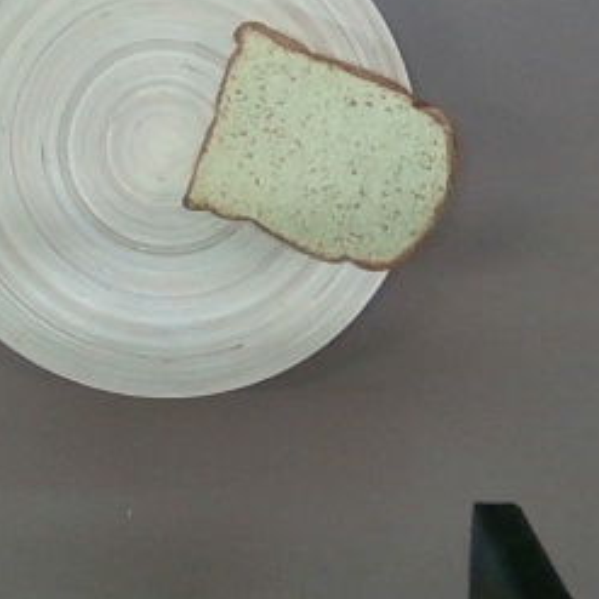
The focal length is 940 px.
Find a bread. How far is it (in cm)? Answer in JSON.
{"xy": [323, 153], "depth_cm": 53.4}
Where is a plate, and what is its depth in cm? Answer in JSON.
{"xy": [73, 56], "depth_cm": 56.1}
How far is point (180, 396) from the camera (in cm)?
57.2
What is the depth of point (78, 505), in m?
0.629
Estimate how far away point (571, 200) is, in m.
0.585
